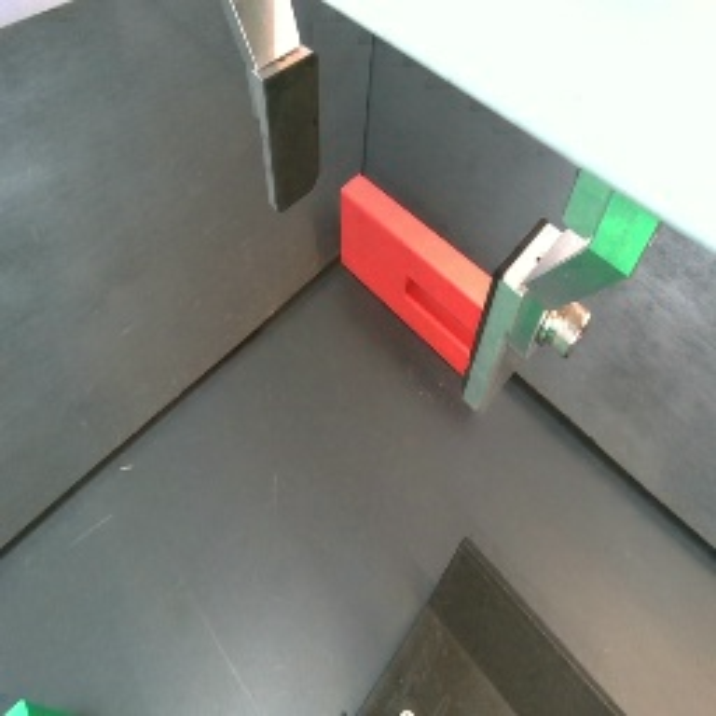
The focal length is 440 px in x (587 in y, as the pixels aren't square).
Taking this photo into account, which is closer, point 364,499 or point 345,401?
point 364,499

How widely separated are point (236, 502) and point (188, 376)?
3.37 inches

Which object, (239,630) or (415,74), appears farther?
(415,74)

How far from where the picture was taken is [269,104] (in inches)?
5.68

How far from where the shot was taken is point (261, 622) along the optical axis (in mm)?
267

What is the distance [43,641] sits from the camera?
262 millimetres

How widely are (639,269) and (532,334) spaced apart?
0.25 m

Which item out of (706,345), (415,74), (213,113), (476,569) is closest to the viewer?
(476,569)

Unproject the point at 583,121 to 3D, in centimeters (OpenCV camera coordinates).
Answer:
(3.6, -2.8, 6.7)

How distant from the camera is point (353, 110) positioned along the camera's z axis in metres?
0.40

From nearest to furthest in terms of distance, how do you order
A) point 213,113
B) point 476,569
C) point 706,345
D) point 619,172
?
point 619,172
point 476,569
point 706,345
point 213,113

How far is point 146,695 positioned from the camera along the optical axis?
24.9cm

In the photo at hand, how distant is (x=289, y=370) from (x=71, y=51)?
220 mm

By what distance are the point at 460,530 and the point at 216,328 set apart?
0.21 meters

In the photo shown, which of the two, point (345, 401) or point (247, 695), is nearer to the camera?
point (247, 695)

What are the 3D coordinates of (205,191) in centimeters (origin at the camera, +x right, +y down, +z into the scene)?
(-11.1, -9.8, 33.6)

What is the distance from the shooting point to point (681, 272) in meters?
0.29

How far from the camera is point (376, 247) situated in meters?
0.36

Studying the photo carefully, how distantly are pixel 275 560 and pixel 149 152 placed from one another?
0.767ft

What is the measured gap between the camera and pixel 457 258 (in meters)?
0.32

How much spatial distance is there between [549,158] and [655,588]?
0.771ft

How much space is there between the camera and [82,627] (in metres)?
0.27

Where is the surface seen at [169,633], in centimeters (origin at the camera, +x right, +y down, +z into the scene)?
(-11.0, 12.4, 26.4)
